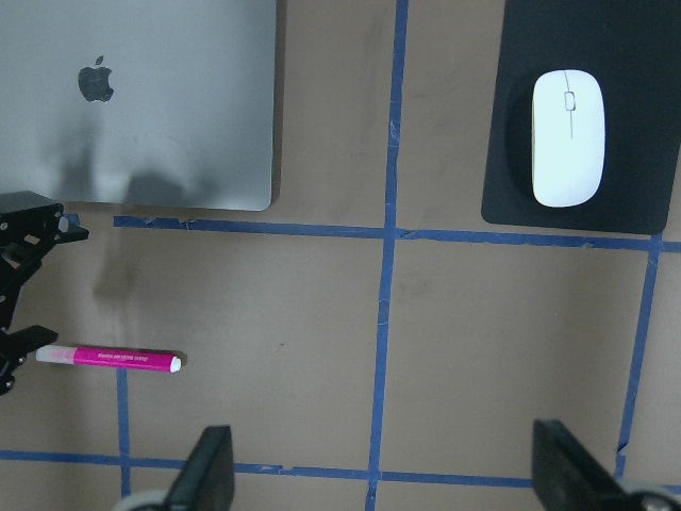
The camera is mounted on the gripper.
Point (189, 346) or point (560, 88), farther from camera?

point (189, 346)

How far away from the viewer does point (326, 397) sit in inches? Just the number.

18.6

How far away from the viewer does point (2, 29) sit in inches? Just the number.

16.2

What is the depth value of point (404, 267) in inches? Just the number.

17.7

